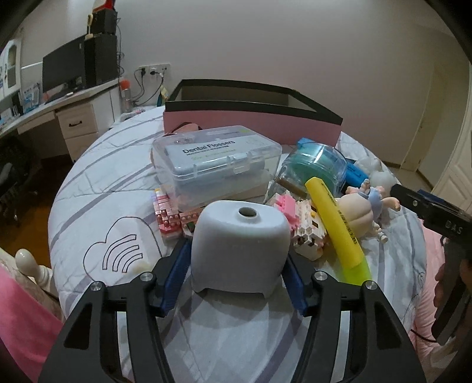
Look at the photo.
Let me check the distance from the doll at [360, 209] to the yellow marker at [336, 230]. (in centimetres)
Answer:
3.5
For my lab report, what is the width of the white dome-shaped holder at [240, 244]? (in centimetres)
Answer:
5.0
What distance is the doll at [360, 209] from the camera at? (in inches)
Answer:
4.7
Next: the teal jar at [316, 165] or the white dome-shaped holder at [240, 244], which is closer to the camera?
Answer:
white dome-shaped holder
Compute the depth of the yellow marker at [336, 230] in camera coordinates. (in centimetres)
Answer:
10.9
